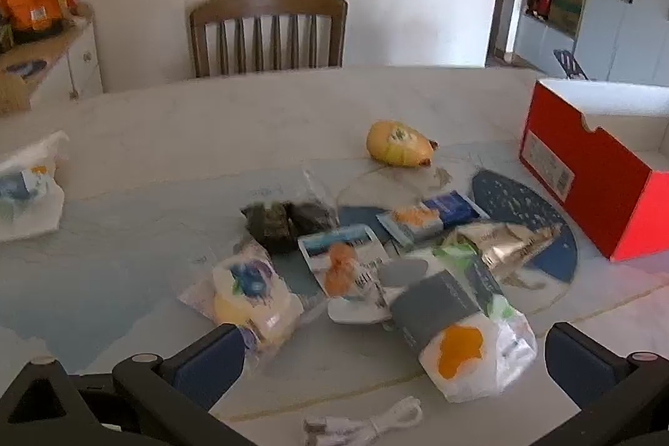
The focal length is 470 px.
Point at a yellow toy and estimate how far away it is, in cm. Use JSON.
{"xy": [400, 144], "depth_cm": 50.8}
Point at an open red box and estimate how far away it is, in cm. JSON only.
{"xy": [638, 187], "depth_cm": 38.8}
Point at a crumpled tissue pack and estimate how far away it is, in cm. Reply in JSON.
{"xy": [19, 181], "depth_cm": 37.8}
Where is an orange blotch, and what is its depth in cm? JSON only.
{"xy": [466, 350], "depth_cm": 28.1}
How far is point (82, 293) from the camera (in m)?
0.33
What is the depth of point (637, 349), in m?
0.35
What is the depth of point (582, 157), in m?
0.47
